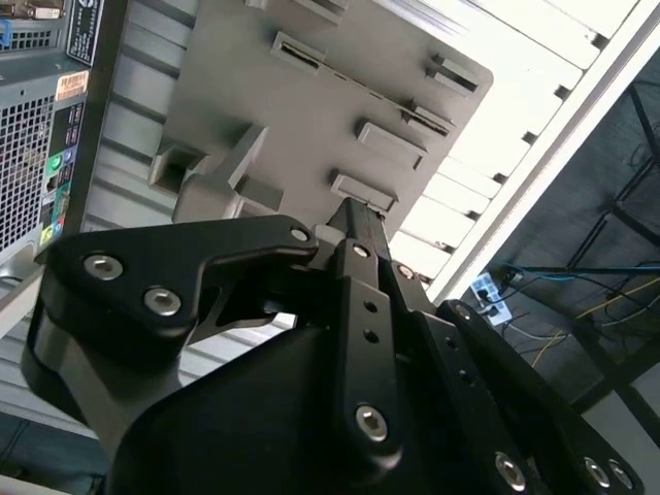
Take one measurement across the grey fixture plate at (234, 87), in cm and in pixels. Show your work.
Actual size: about 21.6 cm
Edge pixels: (195, 25), (434, 172)
Size in pixels = sqrt((434 - 195)^2 + (172 - 25)^2) = 281 px
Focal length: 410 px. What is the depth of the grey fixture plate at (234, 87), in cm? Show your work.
Distance = focal length * actual size / size in pixels = 410 * 21.6 / 281 = 31.5 cm
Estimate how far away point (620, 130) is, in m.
1.14
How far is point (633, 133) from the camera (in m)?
1.14
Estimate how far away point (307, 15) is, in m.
0.29
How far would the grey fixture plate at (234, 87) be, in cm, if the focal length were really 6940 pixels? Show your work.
Distance = focal length * actual size / size in pixels = 6940 * 21.6 / 281 = 533.5 cm
